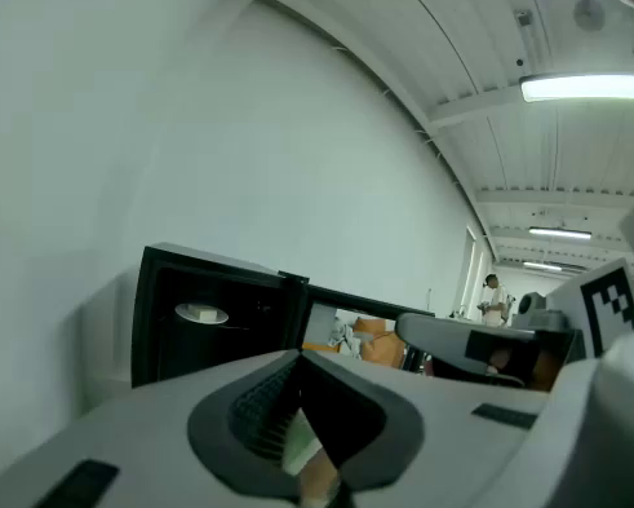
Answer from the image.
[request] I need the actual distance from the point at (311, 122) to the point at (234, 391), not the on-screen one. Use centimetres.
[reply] The distance separating the point at (311, 122) and the point at (234, 391) is roughly 131.8 centimetres.
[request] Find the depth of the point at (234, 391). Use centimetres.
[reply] The point at (234, 391) lies at roughly 6.1 centimetres from the camera.
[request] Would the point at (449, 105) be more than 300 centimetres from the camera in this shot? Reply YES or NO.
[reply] NO
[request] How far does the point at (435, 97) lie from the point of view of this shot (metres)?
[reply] The point at (435, 97) sits 1.529 metres from the camera.
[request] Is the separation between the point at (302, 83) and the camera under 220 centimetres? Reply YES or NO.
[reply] YES
